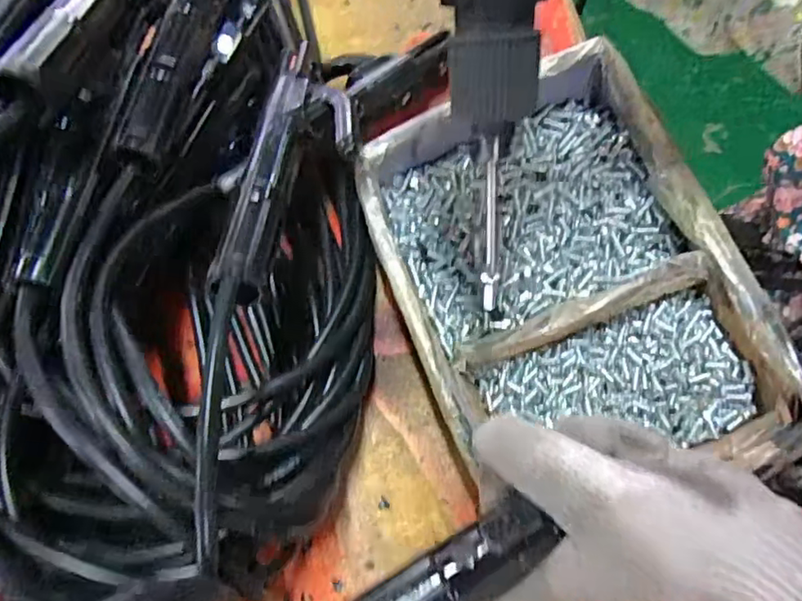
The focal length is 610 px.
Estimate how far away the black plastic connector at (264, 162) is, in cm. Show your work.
Edges: (303, 52), (230, 295)
Actual size ≈ 14.0 cm
Size in the image = √((303 - 230)² + (295 - 52)²) = 254 px
Depth = focal length × actual size / size in the image = 610 × 14.0 / 254 = 33.6 cm
